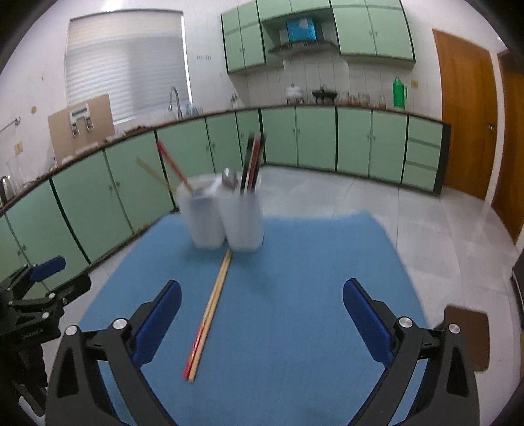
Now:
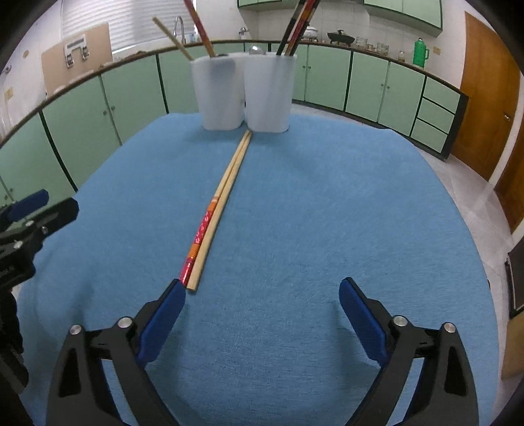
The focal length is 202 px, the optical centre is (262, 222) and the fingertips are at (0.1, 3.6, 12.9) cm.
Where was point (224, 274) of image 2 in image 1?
[215, 375]
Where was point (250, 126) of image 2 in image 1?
[230, 245]
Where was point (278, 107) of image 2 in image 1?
[250, 231]
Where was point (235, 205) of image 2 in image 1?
[217, 326]
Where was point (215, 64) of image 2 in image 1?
[194, 201]
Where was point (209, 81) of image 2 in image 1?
[192, 214]
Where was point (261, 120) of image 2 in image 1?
[238, 241]
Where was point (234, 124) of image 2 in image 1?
[218, 242]
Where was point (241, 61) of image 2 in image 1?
[214, 198]
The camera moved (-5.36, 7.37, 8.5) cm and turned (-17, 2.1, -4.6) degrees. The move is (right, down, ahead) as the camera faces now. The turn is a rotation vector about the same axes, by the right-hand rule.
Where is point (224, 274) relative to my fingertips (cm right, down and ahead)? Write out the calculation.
Match in image 1: (215, 375)
Lens distortion: too large to triangulate
Depth ≈ 13.6 cm
Right of the camera ≈ -2.7 cm
Down from the camera ≈ 3.6 cm
From the fingertips = (right, down, depth) - fingertips = (-2.7, 3.6, 13.6) - (0.1, 3.6, 12.9) = (-2.8, 0.0, 0.7) cm
Between the fingers? maybe
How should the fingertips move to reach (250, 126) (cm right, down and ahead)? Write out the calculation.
Match in image 1: (230, 245)
Lens distortion: too large to triangulate
Depth ≈ 28.8 cm
Right of the camera ≈ -1.9 cm
Down from the camera ≈ -15.0 cm
From the fingertips = (right, down, depth) - fingertips = (-1.9, -15.0, 28.8) - (0.1, 3.6, 12.9) = (-2.0, -18.6, 15.9) cm
Between the fingers? no
